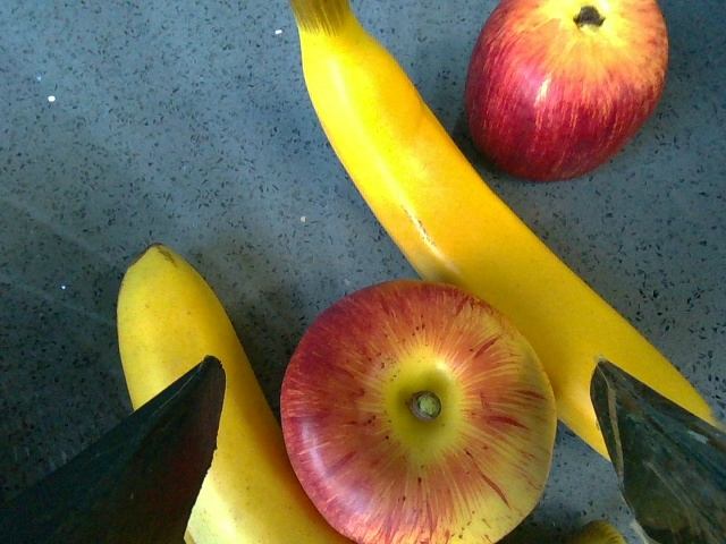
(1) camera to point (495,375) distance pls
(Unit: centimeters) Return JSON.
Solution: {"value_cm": 11}
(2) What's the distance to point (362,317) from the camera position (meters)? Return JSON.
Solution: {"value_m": 0.11}
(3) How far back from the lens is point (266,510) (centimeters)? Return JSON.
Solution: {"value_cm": 12}
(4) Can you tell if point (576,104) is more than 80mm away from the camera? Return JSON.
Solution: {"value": true}
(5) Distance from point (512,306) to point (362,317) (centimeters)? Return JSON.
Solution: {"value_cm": 6}
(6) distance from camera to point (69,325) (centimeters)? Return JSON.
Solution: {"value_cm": 18}
